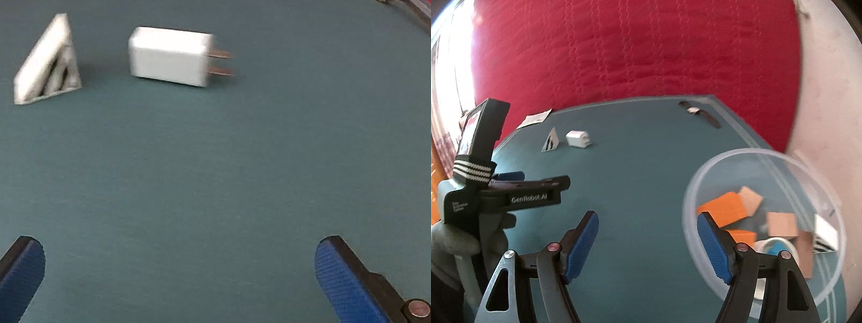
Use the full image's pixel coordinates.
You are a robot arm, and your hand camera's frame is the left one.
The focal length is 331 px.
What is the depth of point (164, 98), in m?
0.194
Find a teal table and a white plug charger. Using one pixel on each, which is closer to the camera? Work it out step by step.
Teal table: at (180, 185), depth ≈ 15.6 cm
White plug charger: at (171, 56), depth ≈ 18.2 cm
Compare the depths: 15.6 < 18.2
Answer: teal table
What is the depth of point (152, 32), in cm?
18.8
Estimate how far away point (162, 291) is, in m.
0.123
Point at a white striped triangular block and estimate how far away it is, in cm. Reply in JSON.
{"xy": [49, 66], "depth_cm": 17.7}
